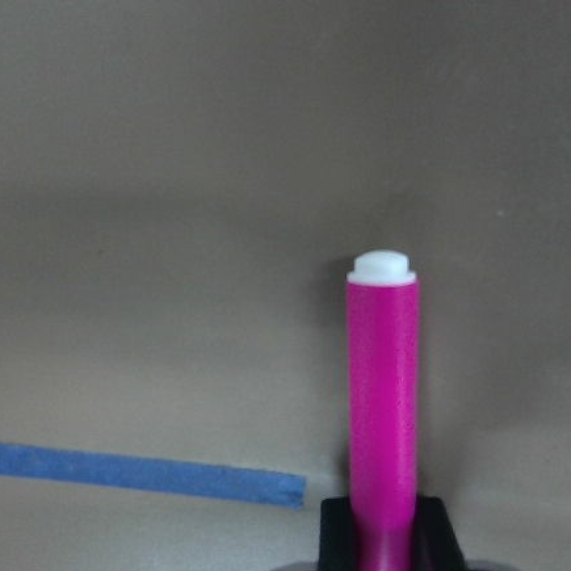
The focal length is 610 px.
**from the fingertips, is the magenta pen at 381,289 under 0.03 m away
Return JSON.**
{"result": false}

